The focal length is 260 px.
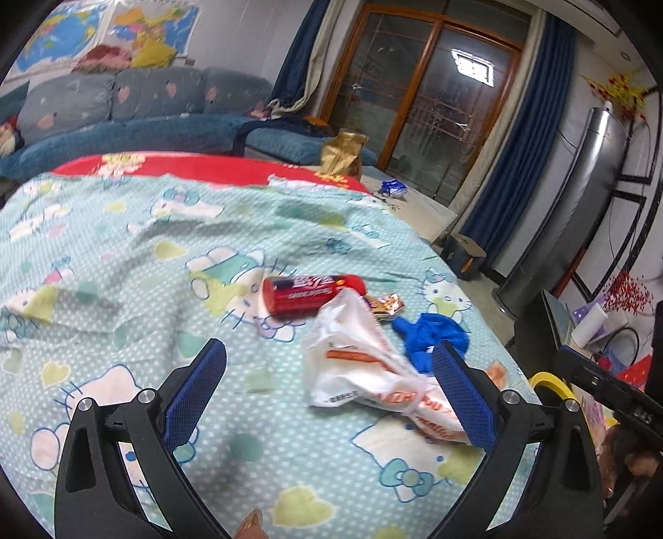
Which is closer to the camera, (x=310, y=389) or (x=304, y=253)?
(x=310, y=389)

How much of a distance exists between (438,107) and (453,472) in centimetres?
263.0

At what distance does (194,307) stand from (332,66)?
2889 millimetres

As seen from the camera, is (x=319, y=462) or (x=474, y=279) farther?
(x=474, y=279)

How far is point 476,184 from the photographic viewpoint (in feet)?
5.469

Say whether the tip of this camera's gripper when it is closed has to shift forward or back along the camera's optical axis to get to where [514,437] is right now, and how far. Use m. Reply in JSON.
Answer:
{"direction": "back", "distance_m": 0.086}

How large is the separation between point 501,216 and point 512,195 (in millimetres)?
194

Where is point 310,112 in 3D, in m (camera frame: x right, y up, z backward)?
(-0.212, 1.713, -2.345)

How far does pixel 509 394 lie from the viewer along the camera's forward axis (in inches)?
2.45

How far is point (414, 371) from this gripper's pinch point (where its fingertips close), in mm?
71

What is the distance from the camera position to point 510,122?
132.1 centimetres

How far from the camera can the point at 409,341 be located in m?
0.213

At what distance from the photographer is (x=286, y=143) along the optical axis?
1.595 metres

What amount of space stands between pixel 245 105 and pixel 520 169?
2737mm

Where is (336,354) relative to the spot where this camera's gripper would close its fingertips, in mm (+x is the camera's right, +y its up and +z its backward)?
(5, -17, -27)

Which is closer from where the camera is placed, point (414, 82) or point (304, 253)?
point (304, 253)

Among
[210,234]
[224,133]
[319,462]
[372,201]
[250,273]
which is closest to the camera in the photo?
[319,462]

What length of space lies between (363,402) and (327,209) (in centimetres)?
27.0

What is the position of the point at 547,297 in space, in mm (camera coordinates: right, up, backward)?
(1106, -127, -938)

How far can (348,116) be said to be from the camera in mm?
2372

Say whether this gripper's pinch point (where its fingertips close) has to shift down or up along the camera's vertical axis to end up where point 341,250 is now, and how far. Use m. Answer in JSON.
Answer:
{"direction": "up", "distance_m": 0.060}

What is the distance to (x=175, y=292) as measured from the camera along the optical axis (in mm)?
176

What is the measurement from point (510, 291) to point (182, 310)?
201.6cm

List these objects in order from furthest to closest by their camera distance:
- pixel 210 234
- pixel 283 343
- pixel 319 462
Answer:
pixel 210 234, pixel 283 343, pixel 319 462

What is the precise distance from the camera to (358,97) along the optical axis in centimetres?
220.7

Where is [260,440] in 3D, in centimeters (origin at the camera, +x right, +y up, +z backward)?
(-4.2, -10.1, -12.5)

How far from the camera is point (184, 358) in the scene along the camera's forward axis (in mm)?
146
